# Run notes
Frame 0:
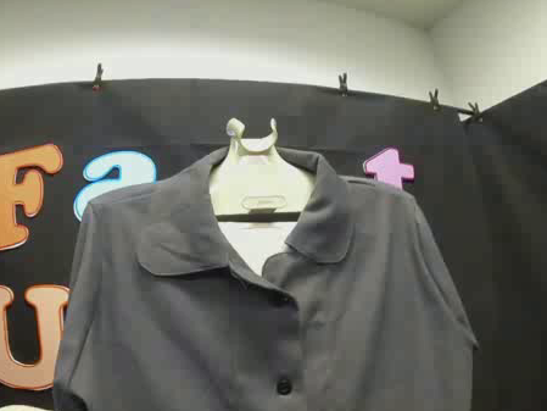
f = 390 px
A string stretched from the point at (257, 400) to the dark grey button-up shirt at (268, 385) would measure 0.8 inches.
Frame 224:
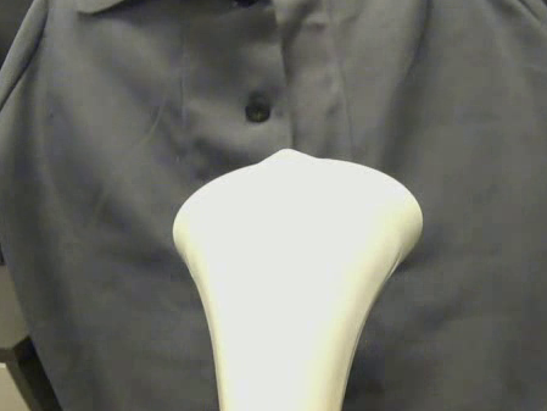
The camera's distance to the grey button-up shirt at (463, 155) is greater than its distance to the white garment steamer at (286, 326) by 4.8 inches.
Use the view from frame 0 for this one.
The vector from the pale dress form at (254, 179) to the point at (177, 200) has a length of 4.0 inches.
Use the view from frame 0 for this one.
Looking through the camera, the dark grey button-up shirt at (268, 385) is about 13.7 inches away.
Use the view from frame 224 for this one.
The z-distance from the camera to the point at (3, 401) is 10.4 inches.
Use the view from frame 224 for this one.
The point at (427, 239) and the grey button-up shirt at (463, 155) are 2.6 inches apart.
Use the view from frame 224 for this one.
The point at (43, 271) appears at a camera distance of 9.8 inches.
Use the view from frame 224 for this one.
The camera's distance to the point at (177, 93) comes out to 9.9 inches.
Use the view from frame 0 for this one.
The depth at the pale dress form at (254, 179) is 18.8 inches.
